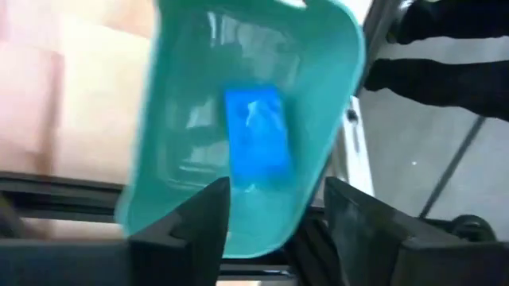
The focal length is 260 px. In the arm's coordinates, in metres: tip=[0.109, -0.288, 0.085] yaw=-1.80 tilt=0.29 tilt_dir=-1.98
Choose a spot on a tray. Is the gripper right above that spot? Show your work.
Tray: at (326, 94)
Spot straight below the gripper: (246, 140)
Offset right in the picture ~ 0.048 m
Offset up in the picture ~ 0.027 m
Picture right, in the arm's axes = (cos(yaw), sin(yaw)) = (cos(-1.80), sin(-1.80)) = (-0.227, -0.974)
Picture up, in the arm's axes = (-sin(yaw), cos(yaw)) = (0.974, -0.227)
Move = offset right * picture right + offset up * picture up = 0.048 * (-0.227, -0.974) + 0.027 * (0.974, -0.227) = (0.015, -0.053) m
Goal = tip + move = (0.109, -0.288) + (0.015, -0.053) = (0.124, -0.341) m
Distance to move = sqrt(0.015**2 + (-0.053)**2) = 0.055 m
Lined up (within 0.02 m)? 0.055 >= 0.02, so no
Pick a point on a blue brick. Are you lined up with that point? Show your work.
Blue brick: at (256, 132)
Spot straight below the gripper: (246, 140)
Offset right in the picture ~ 0.006 m
Offset up in the picture ~ 0.005 m
Picture right, in the arm's axes = (cos(yaw), sin(yaw)) = (cos(-1.80), sin(-1.80)) = (-0.227, -0.974)
Picture up, in the arm's axes = (-sin(yaw), cos(yaw)) = (0.974, -0.227)
Move = offset right * picture right + offset up * picture up = 0.006 * (-0.227, -0.974) + 0.005 * (0.974, -0.227) = (0.004, -0.007) m
Goal = tip + move = (0.109, -0.288) + (0.004, -0.007) = (0.113, -0.295) m
Distance to move = sqrt(0.004**2 + (-0.007)**2) = 0.008 m
Lined up (within 0.02 m)? 0.008 < 0.02, so yes
